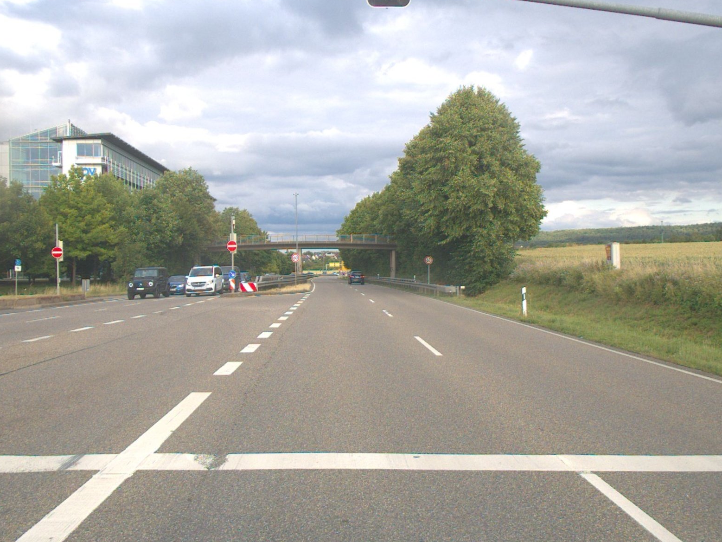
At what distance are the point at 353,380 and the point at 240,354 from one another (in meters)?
3.76

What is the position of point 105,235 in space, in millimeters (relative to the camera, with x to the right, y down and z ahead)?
(-26816, -3582, 78447)

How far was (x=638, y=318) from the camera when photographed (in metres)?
24.2

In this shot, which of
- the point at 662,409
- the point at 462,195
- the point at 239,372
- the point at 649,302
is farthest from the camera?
the point at 462,195

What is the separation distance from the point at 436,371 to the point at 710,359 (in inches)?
205

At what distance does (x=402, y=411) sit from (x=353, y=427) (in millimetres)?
1059

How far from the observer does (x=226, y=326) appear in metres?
20.8

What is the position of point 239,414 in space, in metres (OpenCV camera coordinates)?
(-1.29, 1.45, 7.98)

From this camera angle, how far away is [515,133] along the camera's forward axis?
53310 mm

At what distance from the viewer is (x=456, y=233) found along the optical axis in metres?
48.4

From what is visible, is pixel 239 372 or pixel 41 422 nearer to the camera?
pixel 41 422

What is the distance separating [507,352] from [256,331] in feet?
24.1

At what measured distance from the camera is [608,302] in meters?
28.1

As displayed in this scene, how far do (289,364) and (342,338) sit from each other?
4784mm

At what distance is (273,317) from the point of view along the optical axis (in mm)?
24872

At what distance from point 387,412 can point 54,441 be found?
11.1 feet

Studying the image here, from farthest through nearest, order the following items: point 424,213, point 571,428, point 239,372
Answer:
1. point 424,213
2. point 239,372
3. point 571,428

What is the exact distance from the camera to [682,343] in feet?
53.3

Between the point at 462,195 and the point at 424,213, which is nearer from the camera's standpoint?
the point at 462,195

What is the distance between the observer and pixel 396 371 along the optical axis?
11.6m

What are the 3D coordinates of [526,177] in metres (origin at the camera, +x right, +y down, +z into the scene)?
(10.98, -5.88, 49.92)

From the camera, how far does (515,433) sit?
7216mm
